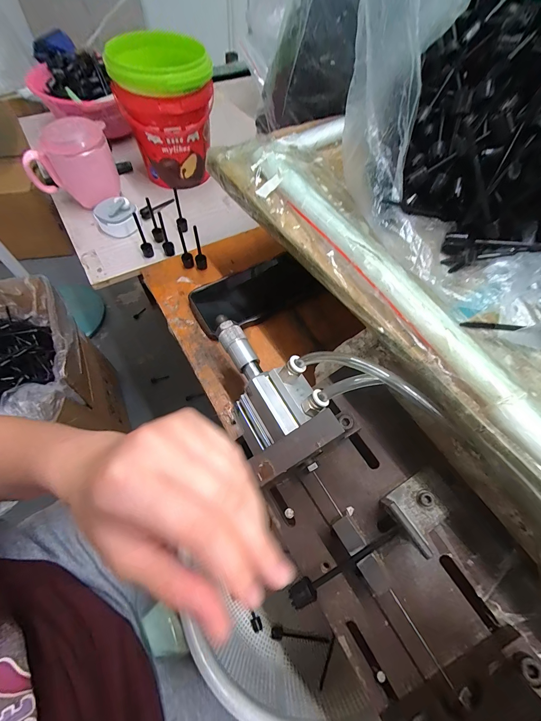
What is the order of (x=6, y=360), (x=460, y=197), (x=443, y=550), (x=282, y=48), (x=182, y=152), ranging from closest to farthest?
(x=443, y=550)
(x=460, y=197)
(x=282, y=48)
(x=182, y=152)
(x=6, y=360)

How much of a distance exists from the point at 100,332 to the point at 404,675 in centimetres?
128.1

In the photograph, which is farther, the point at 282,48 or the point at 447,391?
the point at 282,48

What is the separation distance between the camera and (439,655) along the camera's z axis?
20.5 cm

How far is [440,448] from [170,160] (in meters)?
0.519

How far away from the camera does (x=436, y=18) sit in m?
0.241

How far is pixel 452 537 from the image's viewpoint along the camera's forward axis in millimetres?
227

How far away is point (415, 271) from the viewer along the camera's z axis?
22.0 centimetres

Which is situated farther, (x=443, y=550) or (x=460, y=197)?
(x=460, y=197)

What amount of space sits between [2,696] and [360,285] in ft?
1.186

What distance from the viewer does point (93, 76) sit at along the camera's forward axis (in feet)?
1.623

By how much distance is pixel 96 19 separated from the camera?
2.499 ft

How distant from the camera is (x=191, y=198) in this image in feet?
1.612

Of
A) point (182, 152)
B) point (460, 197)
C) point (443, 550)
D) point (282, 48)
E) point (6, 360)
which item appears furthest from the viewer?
point (6, 360)

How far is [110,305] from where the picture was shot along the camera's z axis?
4.206 ft

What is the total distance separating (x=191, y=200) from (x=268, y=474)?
45.2 cm

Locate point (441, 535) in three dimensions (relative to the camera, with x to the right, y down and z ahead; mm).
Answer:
(129, 132, 228)

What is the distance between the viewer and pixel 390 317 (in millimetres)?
212

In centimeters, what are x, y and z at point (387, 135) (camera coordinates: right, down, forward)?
(8.8, -17.1, 23.0)

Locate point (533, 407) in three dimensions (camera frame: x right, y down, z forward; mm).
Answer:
(145, 26, 167)

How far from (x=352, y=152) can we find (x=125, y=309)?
1.217 meters

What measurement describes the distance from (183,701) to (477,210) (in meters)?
0.557

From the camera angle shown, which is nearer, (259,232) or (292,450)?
(292,450)
